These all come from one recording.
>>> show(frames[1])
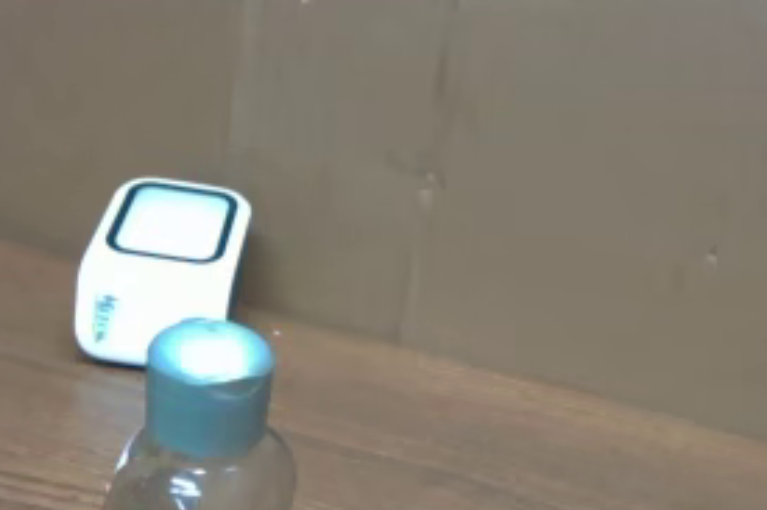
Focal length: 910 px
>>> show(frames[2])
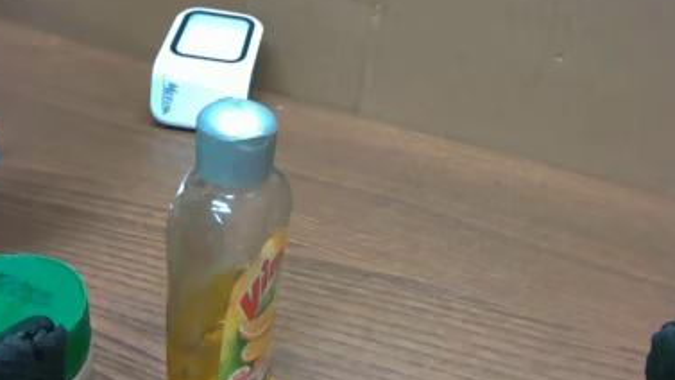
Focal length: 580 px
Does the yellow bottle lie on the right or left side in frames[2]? left
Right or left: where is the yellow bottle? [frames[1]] left
